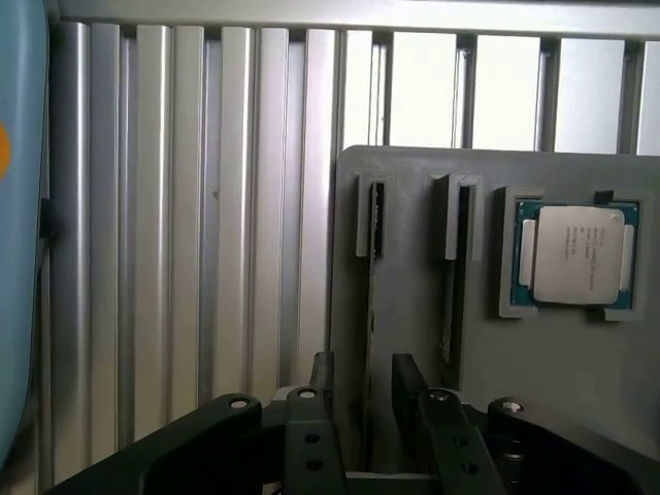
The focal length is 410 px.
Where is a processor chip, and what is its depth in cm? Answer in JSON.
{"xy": [579, 237], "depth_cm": 17.3}
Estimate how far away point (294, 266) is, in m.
0.200
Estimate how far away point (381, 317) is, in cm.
19.1
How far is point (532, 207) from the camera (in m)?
0.175
